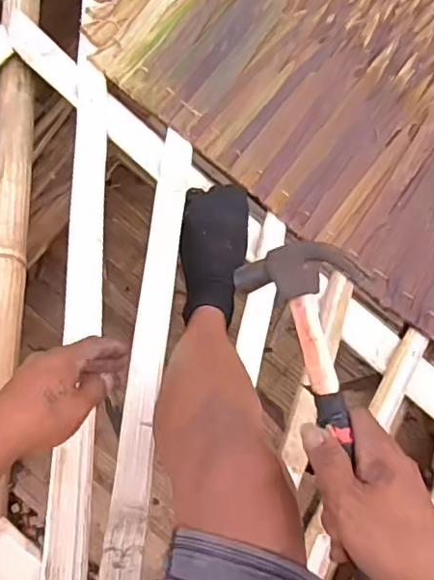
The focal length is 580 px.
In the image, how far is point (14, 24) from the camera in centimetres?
87.0

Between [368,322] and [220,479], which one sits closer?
[220,479]

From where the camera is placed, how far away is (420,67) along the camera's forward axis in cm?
110.0

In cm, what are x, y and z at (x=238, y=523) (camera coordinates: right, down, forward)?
(1.4, 16.4, 41.3)

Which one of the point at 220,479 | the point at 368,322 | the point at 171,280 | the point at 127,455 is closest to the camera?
the point at 220,479

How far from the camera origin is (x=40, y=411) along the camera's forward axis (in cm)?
43.1

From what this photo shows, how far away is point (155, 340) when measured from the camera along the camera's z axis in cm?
69.1

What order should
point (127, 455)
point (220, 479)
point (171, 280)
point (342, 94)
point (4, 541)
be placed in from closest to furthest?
point (220, 479), point (4, 541), point (127, 455), point (171, 280), point (342, 94)

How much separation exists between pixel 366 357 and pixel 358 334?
1.33 inches

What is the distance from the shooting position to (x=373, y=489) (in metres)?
0.36

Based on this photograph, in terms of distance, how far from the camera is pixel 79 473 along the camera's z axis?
22.42 inches

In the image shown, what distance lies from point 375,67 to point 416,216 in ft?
0.99

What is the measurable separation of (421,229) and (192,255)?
1.224 ft

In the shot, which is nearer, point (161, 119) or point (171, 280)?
point (171, 280)

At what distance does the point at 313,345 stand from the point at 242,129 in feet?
1.78

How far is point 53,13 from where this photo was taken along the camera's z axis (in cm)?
194.1

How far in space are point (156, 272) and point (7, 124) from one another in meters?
0.31

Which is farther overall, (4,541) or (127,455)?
(127,455)

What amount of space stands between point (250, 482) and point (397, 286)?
52.5 cm

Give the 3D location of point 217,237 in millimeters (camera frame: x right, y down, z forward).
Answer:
(-1, -72, 792)

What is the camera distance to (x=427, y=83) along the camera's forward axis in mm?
1076

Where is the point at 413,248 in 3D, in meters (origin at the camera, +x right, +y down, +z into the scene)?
(0.295, -0.064, 0.897)

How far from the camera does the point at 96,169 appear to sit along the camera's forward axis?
76.9 centimetres
